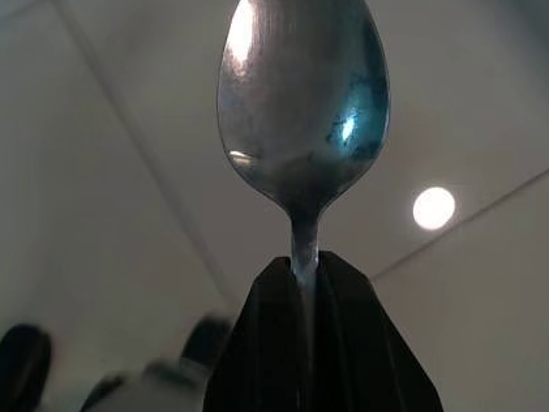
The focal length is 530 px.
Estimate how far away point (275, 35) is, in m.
0.119
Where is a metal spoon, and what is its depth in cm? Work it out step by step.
Position in the image: (304, 82)
Endpoints: (218, 124), (387, 124)
Size in pixels = 387 - 218 = 169 px
Actual size ~ 4.0 cm
Distance from the camera = focal length * actual size / size in pixels = 530 * 4.0 / 169 = 12.5 cm
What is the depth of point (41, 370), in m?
0.691
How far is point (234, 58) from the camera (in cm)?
12.2
